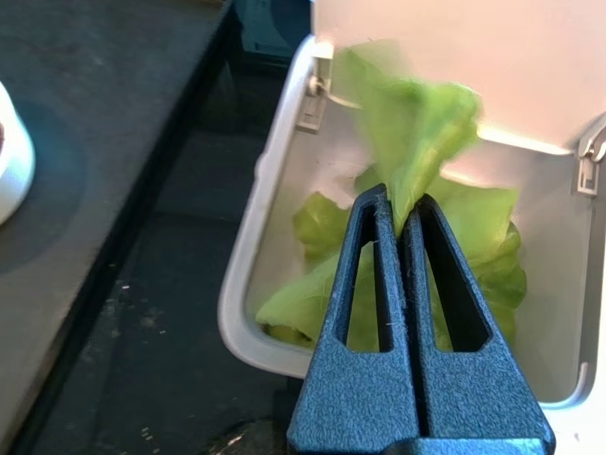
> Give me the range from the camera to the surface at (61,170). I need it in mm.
Estimated at 329 millimeters.
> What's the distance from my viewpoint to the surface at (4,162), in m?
The surface at (4,162) sits about 0.287 meters away.
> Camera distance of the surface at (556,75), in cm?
The surface at (556,75) sits about 19.1 centimeters away.
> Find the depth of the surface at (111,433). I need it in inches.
11.2 inches or so.
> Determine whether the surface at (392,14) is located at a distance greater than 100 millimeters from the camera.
Yes.
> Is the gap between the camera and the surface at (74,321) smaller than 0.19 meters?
No.
